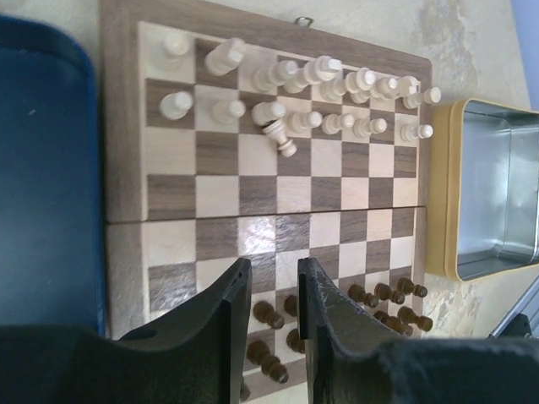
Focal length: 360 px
Input: What is the forward (approach-axis) distance from the jaw tips to the shiny metal tray seen at (493, 139)?
Output: about 29.0 cm
Input: How far ahead of the fingertips, along the approach axis, is the dark blue tray seen at (18, 180)?
Output: about 7.1 cm
Input: Estimate the distance from the fingertips to the chessboard seen at (215, 201).
Output: about 11.6 cm
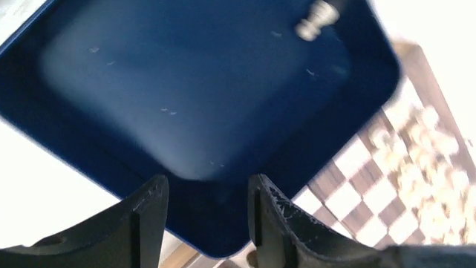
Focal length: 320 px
Input: What is the forward (approach-axis) distance from the jaw tips to the dark blue tray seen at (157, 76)?
Output: about 8.9 cm
Input: How far ahead of the fingertips, along the approach axis, is the chessboard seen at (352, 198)?
Output: about 6.1 cm
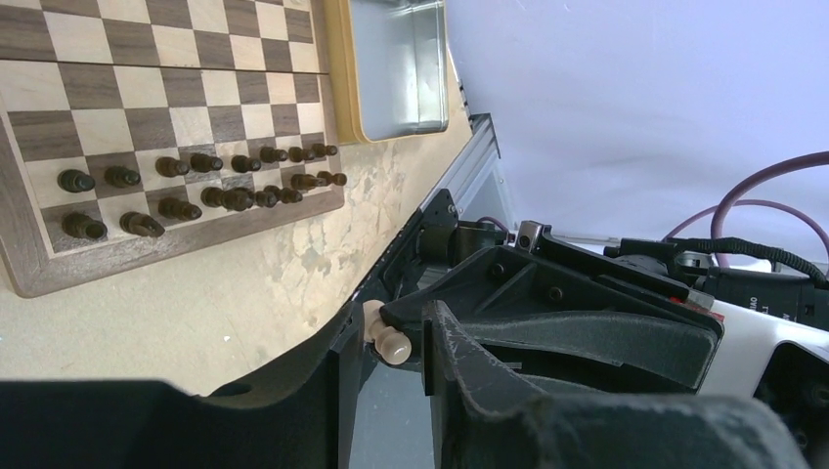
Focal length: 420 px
Input: What is the forward (approach-axis) distance from the jaw tips to the chessboard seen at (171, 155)?
Output: about 18.5 cm
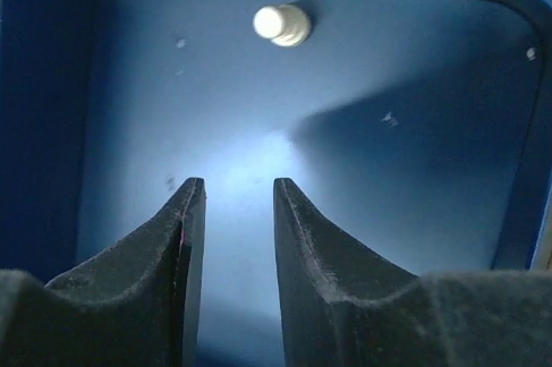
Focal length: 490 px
Input: What is the forward (approach-axis) distance from the jaw tips to the dark blue tray seen at (406, 112)?
Output: about 4.0 cm
